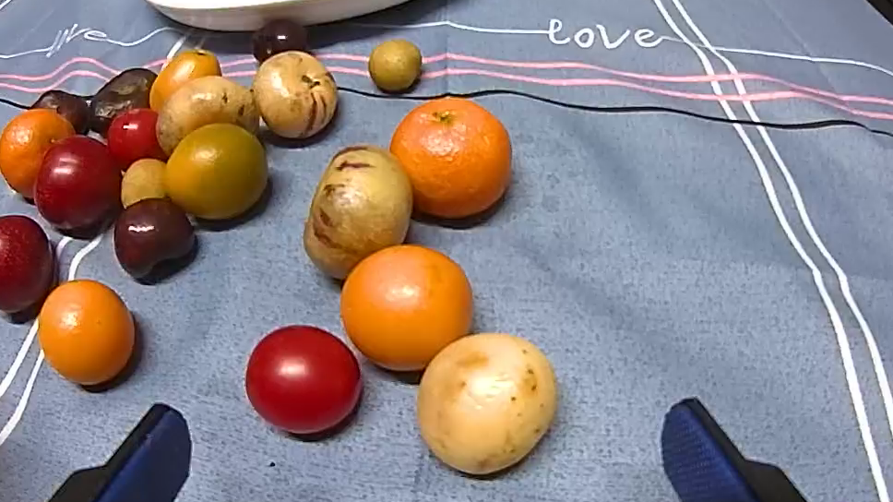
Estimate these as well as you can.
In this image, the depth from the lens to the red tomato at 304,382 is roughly 15.0 cm.
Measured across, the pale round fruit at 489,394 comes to 3.6 cm.
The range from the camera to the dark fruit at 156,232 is 19.5 cm.
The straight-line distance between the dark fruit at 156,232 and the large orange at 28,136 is 10.2 cm.
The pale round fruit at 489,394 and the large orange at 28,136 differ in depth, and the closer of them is the pale round fruit.
